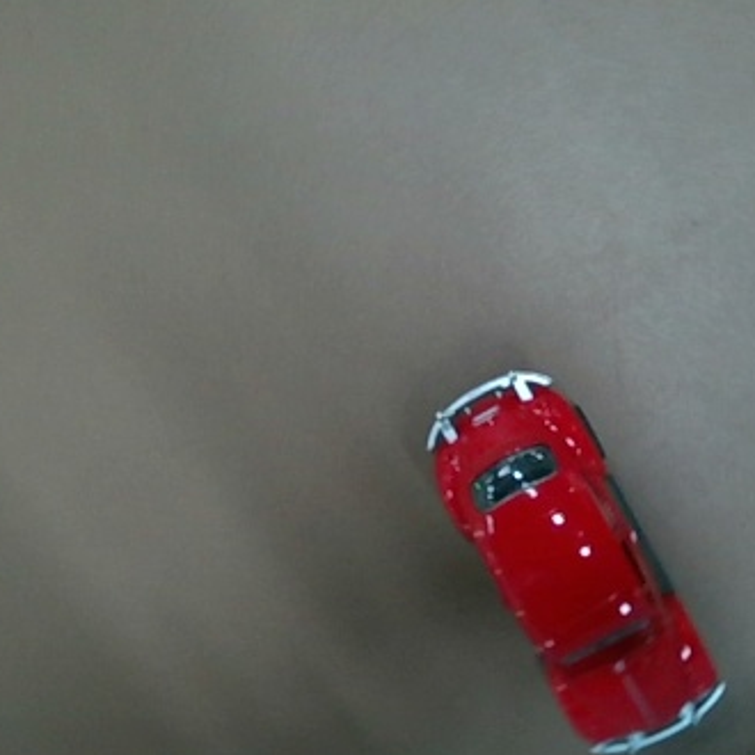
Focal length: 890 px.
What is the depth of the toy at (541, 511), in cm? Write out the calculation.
True size: about 11.5 cm
Opposite edges: (476, 387), (661, 739)
Size in the image = sqrt((661 - 476)^2 + (739 - 387)^2) = 398 px
Depth = focal length * true size / size in the image = 890 * 11.5 / 398 = 25.7 cm
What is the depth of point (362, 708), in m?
0.29
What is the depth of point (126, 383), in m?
0.27
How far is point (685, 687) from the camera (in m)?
0.25
